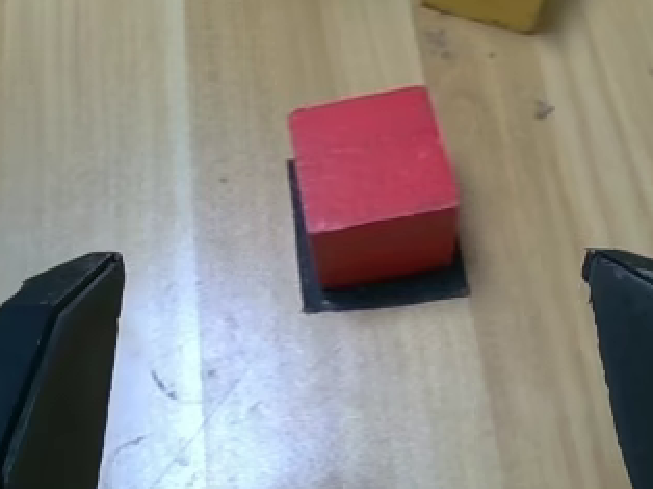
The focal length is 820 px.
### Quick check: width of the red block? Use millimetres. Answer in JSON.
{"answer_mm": 39}

